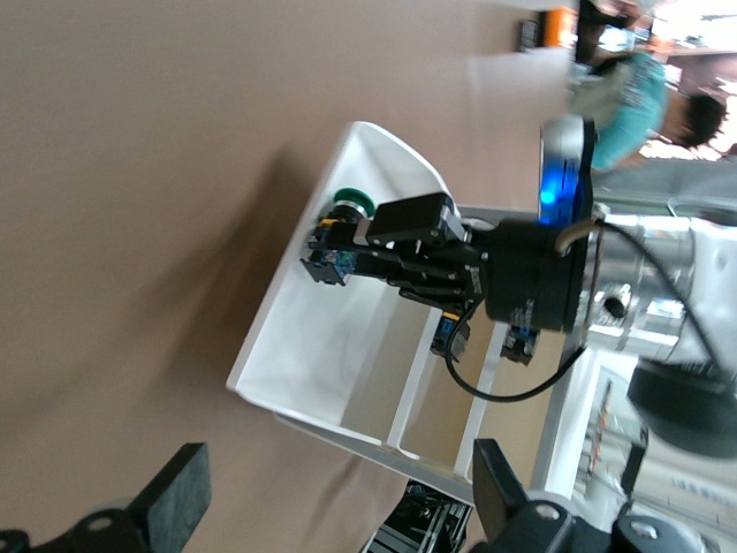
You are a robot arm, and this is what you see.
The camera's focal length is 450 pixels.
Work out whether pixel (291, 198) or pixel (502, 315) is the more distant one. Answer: Probably pixel (291, 198).
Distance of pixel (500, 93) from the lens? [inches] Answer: The depth is 37.2 inches.
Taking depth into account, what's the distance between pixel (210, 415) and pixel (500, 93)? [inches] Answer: 33.5 inches
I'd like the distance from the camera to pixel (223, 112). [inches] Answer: Roughly 15.2 inches.
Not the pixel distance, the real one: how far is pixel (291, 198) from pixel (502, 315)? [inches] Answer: It's about 10.2 inches.
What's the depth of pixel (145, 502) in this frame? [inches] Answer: Looks like 4.5 inches.
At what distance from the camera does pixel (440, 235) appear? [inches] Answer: It's roughly 12.5 inches from the lens.
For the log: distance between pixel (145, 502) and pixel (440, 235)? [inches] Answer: I'd say 9.7 inches.
